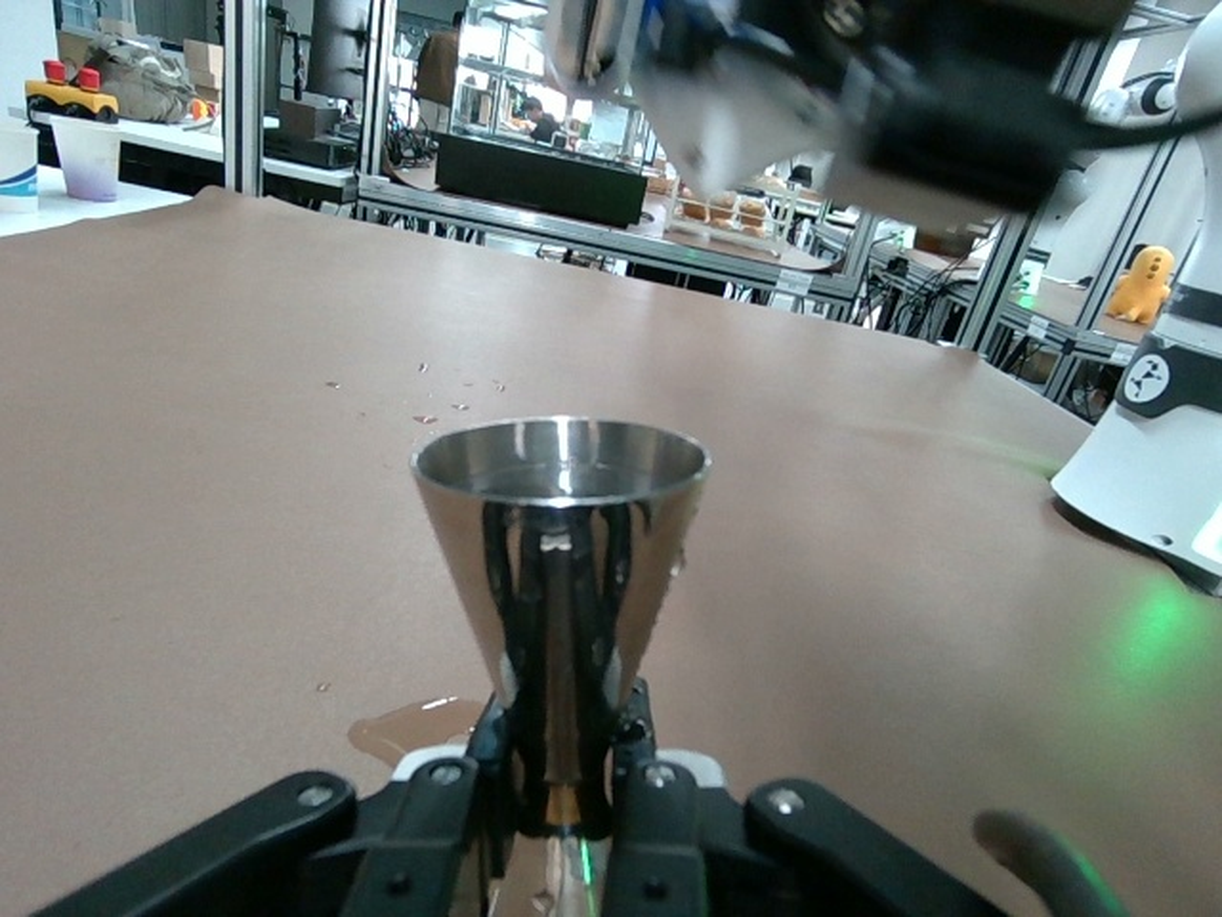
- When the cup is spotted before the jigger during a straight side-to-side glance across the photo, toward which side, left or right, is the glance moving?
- Right.
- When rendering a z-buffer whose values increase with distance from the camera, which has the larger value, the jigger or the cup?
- The cup.
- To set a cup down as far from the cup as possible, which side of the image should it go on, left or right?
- Right.
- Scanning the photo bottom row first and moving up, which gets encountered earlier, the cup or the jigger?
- The jigger.
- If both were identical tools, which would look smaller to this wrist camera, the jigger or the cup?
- The cup.
